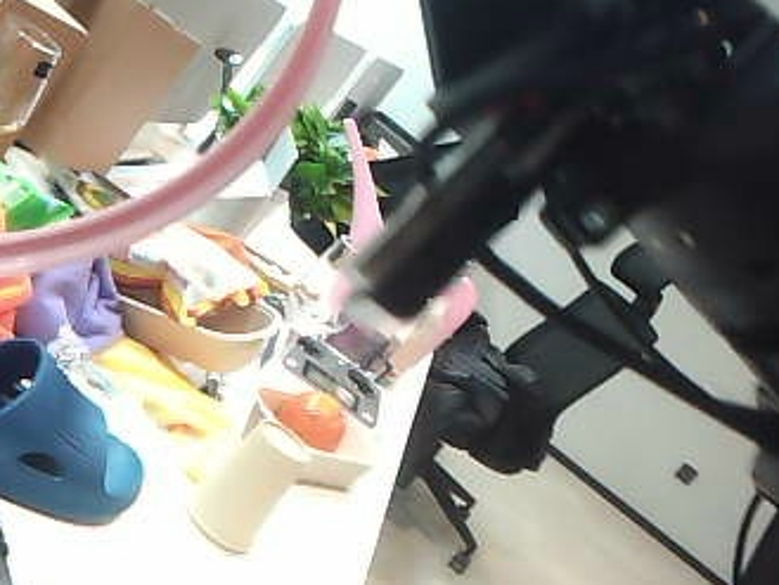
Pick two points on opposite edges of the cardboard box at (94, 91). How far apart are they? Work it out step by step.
True span ≈ 22.9 cm
Edge pixels: (52, 160), (148, 5)
Apparent span = √((148 − 52)² + (160 − 5)²) = 182 px
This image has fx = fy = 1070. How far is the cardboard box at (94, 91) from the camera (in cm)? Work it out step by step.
Depth = focal length × true span ÷ apparent span = 1070 × 22.9 ÷ 182 = 134.6 cm
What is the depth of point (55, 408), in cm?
79.0
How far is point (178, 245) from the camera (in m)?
1.086
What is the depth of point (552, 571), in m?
3.877
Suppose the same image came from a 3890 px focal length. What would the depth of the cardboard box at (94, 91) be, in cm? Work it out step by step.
Depth = focal length × true span ÷ apparent span = 3890 × 22.9 ÷ 182 = 489.5 cm
